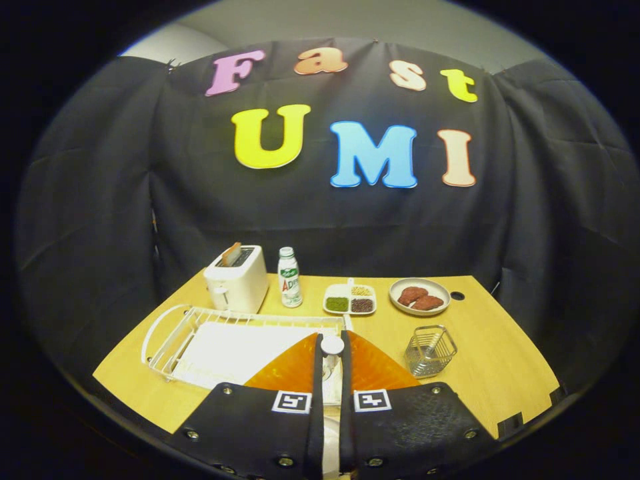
Please give distance of the point at (266, 313) from the orange plate at (297, 367). I need it in millimetres. Leave out the unit.
507

Camera distance of the point at (266, 313)? I need it in millimetres. Leave out the unit.
555

What's the distance to the point at (212, 285) from the camera position? I need it in millimetres. Leave out the unit.
477

Please tell me the depth of the orange plate at (297, 367) as seen from the camera. I need it in millimetres. Leave out the unit.
92

How far is the point at (400, 207) from me, looking through this camera? I need it in millimetres. Leave out the unit.
803

I need to know which of the point at (316, 304) and the point at (391, 93) is farther from the camera.
point at (391, 93)

For the point at (406, 282) and the point at (174, 255), whose distance to the camera is larger?
point at (174, 255)

